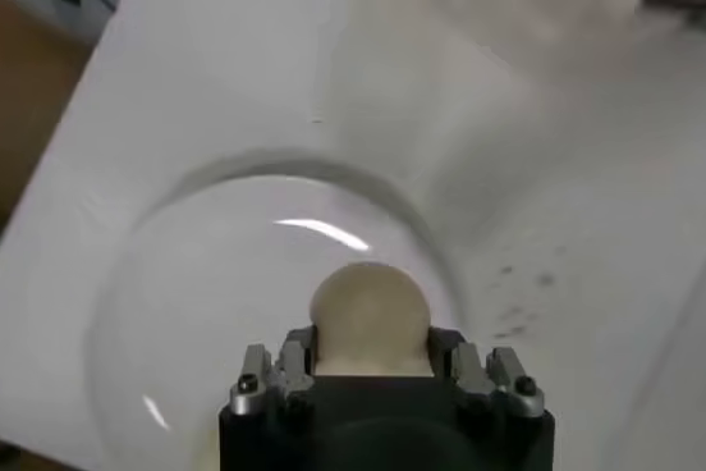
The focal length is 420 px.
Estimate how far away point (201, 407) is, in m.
0.39
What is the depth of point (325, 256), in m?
0.38
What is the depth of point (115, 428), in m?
0.37
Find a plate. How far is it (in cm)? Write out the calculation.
Position in the image: (182, 307)
Opposite edges: (93, 385), (397, 219)
Apparent size = √((397 - 93)² + (385 - 219)²) = 346 px
Physical size ≈ 31.1 cm
Depth = focal length × physical size / apparent size = 420 × 31.1 / 346 = 37.8 cm
